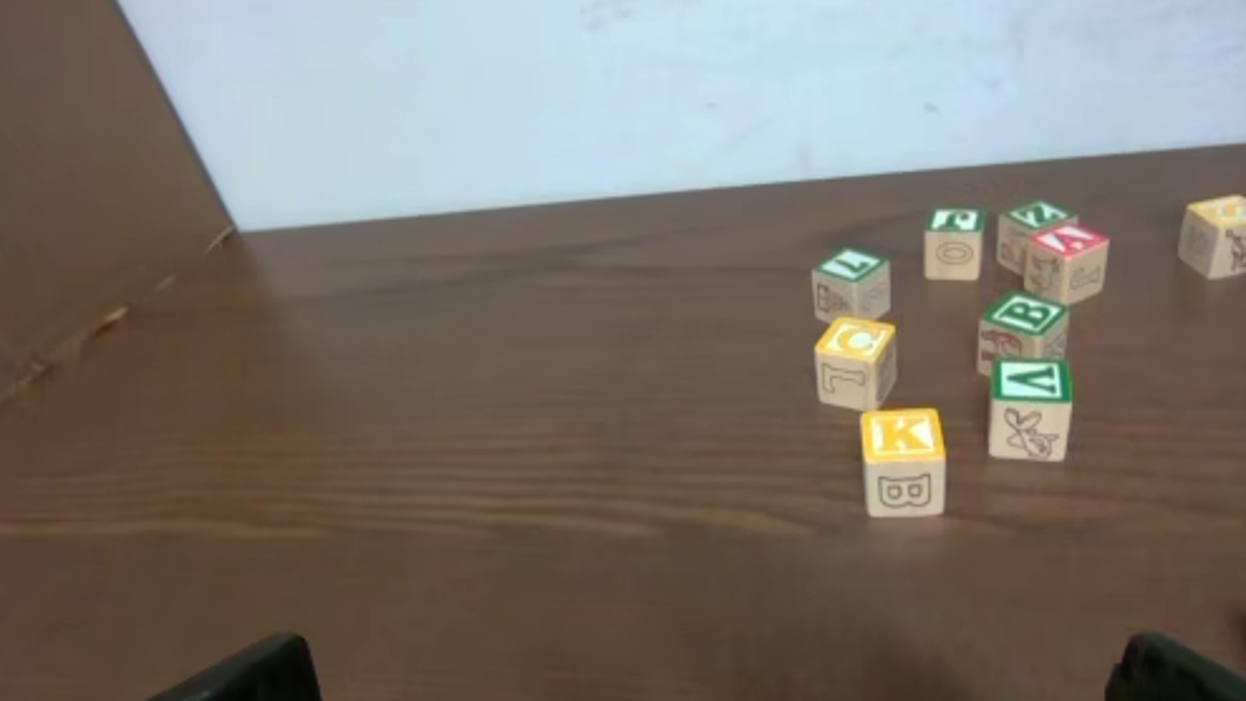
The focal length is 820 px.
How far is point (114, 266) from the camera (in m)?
0.585
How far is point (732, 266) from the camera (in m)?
0.511
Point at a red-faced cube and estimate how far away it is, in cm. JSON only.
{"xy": [1068, 250], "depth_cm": 40.8}
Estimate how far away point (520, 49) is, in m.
0.574
